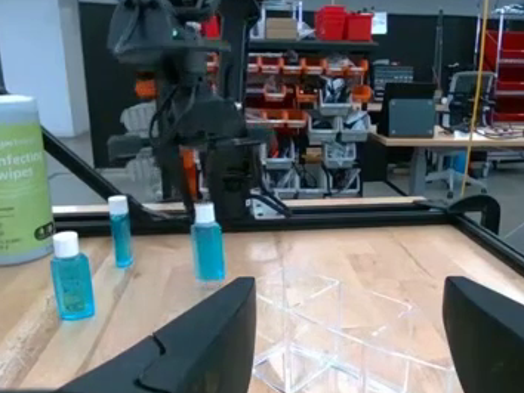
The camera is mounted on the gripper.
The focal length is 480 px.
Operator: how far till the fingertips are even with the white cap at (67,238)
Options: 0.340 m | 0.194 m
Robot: 0.340 m
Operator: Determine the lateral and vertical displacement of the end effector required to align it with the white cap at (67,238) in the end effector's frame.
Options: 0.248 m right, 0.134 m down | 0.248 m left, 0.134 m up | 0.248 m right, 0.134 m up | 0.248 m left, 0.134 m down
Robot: 0.248 m left, 0.134 m down
